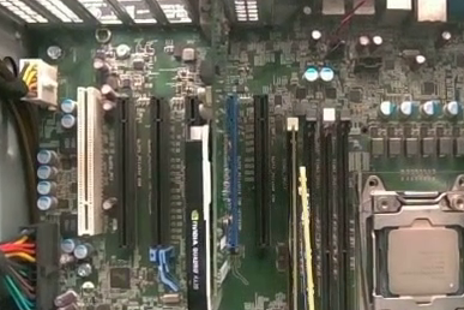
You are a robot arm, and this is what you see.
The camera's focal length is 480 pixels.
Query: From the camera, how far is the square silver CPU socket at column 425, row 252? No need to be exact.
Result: 28 centimetres
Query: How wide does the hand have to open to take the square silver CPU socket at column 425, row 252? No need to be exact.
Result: 4 centimetres
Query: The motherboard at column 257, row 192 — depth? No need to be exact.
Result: 29 centimetres
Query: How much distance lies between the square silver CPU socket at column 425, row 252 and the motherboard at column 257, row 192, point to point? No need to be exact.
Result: 11 centimetres
